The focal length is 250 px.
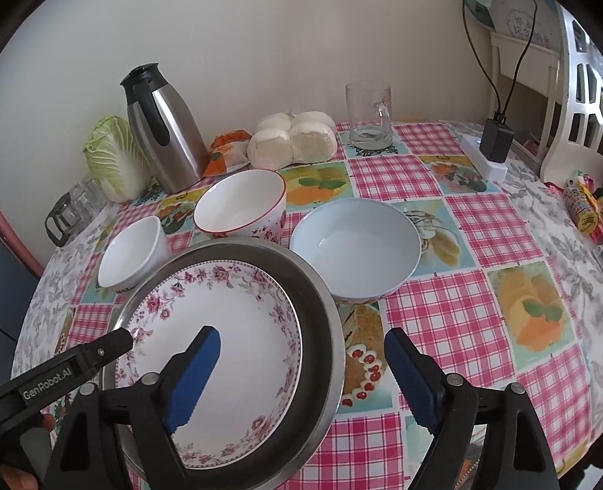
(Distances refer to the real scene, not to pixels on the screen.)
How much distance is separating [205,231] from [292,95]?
42.6cm

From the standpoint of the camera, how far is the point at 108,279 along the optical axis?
242 mm

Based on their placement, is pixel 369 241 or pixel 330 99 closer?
pixel 369 241

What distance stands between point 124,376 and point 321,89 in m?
0.61

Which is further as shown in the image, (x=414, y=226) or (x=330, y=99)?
(x=330, y=99)

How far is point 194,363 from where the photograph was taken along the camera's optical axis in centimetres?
7.8

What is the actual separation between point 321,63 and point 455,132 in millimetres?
326

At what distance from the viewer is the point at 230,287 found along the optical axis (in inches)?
8.57

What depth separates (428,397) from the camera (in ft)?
0.19

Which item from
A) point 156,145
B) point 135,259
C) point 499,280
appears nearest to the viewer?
point 499,280

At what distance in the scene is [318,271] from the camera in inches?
8.91

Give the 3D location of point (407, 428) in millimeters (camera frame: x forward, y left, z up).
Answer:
(139, -85, -143)

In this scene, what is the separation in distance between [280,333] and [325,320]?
42mm

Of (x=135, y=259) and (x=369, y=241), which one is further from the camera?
(x=135, y=259)

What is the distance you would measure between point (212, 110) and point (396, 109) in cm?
44.5

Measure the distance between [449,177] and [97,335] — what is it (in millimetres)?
585

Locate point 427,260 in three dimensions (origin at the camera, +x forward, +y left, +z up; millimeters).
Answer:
(240, -136, -15)

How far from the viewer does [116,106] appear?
0.43m

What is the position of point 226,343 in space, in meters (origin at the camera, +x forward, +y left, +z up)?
(0.195, 0.066, -0.085)

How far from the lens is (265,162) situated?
39.0cm

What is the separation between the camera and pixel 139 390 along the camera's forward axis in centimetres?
5.7

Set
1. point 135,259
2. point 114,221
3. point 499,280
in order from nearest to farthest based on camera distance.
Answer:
point 499,280, point 135,259, point 114,221

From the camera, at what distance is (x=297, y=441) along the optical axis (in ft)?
0.34
